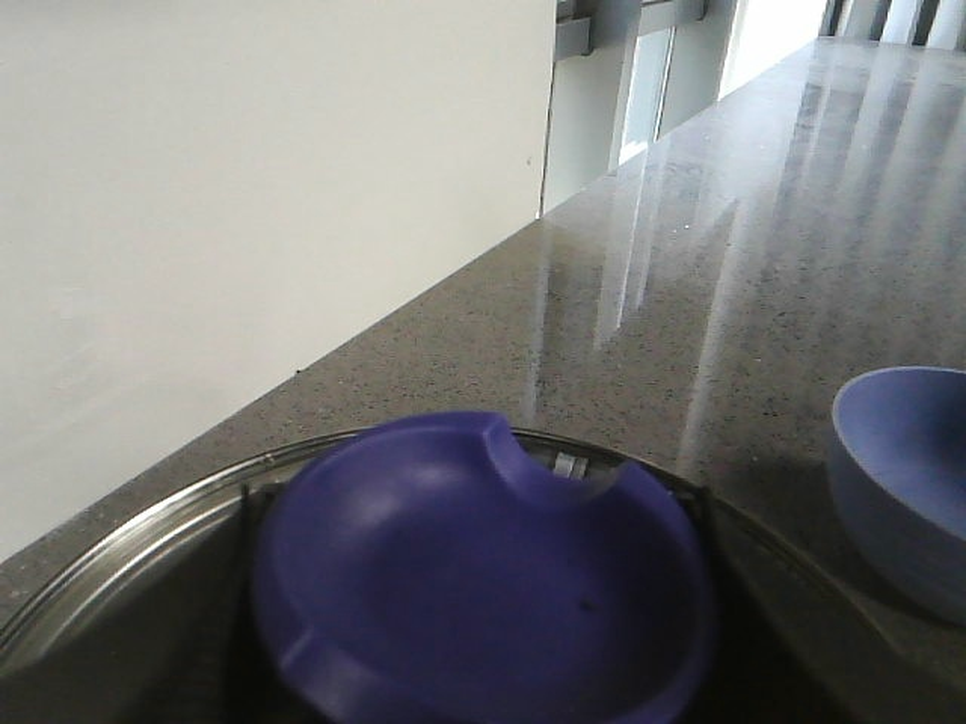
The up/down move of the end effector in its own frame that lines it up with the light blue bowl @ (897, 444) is 12.0 cm down.
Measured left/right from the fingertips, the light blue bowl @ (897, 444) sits 21.9 cm to the right.
